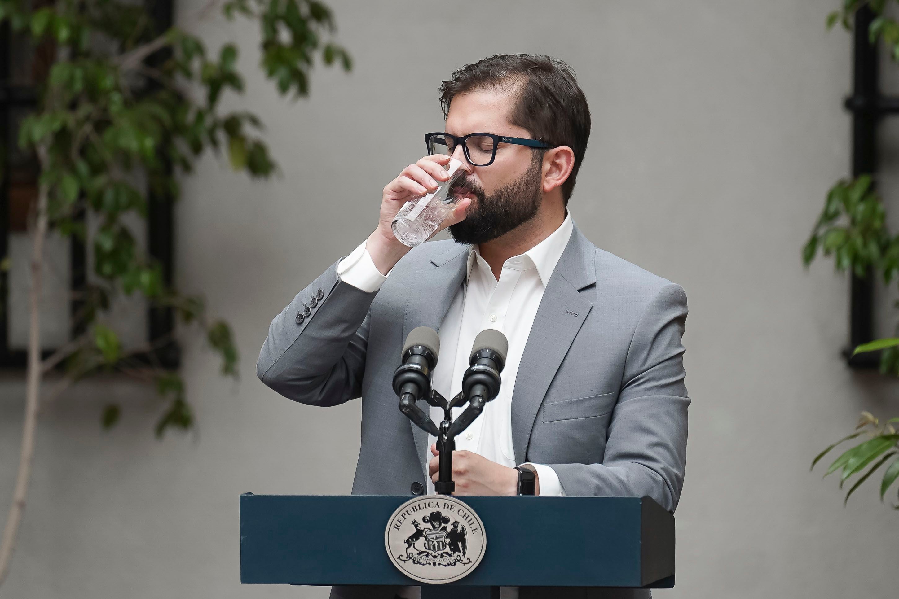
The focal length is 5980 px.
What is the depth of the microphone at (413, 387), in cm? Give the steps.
Edge pixels: (422, 326), (422, 430)
True size across the line of sight: about 11.7 cm
Apparent size = 430 - 326 = 104 px
Depth = focal length * true size / apparent size = 5980 * 11.7 / 104 = 672.8 cm
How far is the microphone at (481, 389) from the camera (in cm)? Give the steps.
Edge pixels: (493, 329), (451, 437)
True size across the line of sight: about 13.1 cm
Apparent size = sqrt((493 - 451)^2 + (437 - 329)^2) = 116 px
Depth = focal length * true size / apparent size = 5980 * 13.1 / 116 = 675.3 cm
